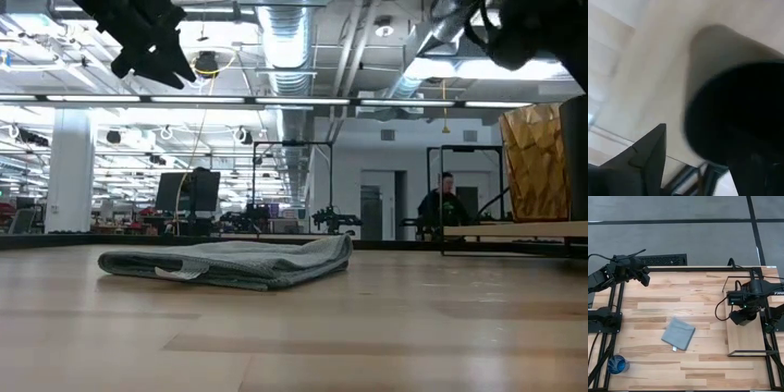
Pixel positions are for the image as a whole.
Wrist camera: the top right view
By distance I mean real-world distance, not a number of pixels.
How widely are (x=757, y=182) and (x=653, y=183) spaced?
0.04 m

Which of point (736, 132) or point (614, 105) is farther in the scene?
point (614, 105)

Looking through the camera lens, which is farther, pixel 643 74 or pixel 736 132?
pixel 643 74

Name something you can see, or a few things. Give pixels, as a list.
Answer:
- black cup (758, 103)

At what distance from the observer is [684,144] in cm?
29.4

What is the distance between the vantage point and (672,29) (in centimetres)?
19.4

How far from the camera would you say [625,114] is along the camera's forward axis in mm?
257

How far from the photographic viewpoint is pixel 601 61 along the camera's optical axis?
0.26 meters

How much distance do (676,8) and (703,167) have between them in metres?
0.27

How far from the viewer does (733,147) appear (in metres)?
0.09

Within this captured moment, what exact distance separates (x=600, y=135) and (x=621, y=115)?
0.12 meters

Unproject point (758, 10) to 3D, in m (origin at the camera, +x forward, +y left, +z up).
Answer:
(0.187, -0.075, 0.091)

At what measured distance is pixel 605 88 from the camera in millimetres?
282

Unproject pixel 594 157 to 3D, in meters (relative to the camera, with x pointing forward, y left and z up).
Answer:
(0.372, 0.199, -0.129)

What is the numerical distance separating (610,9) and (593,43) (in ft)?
0.18

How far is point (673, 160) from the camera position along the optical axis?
38.1cm

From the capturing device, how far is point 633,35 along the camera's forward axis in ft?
0.64

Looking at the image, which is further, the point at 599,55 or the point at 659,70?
the point at 599,55
